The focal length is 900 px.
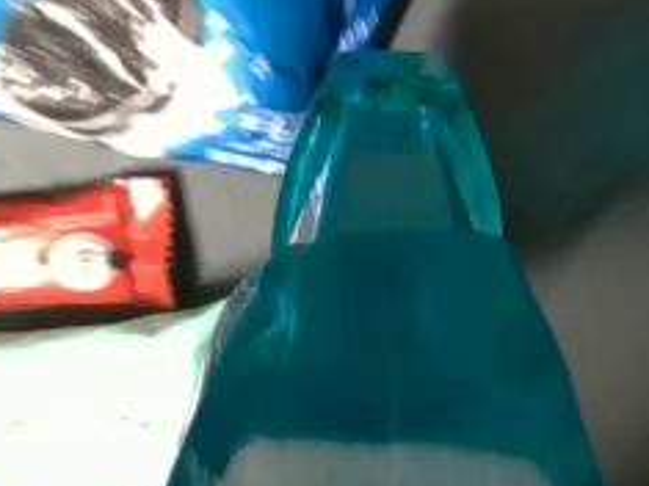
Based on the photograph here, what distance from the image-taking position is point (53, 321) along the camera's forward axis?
236mm

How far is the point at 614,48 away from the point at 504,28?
0.027 metres

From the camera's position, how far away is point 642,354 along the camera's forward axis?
23.4 centimetres

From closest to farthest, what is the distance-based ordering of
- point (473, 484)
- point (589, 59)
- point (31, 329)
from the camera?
point (473, 484), point (589, 59), point (31, 329)

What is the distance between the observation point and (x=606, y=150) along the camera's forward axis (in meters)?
0.220

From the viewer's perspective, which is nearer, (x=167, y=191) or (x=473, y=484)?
(x=473, y=484)

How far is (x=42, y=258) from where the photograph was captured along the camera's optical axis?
22.6 centimetres

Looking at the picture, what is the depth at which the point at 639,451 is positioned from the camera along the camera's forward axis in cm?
24.1

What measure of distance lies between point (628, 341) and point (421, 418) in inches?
7.29

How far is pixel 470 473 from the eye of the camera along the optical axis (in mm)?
62

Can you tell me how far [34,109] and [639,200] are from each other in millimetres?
147

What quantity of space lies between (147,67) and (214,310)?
2.34 inches

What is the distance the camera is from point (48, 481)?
0.227m

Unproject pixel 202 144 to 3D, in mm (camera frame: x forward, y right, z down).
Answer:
(208, -28, -22)

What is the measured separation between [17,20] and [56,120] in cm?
2.3

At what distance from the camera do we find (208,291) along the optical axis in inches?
9.26

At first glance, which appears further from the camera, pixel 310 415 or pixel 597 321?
pixel 597 321

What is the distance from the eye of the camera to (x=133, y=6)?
196 mm

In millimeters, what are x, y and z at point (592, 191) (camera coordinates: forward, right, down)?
(223, 67, -13)

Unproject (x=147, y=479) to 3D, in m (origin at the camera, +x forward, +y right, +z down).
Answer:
(0.223, -0.043, 0.058)

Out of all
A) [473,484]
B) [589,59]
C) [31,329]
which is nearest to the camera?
[473,484]
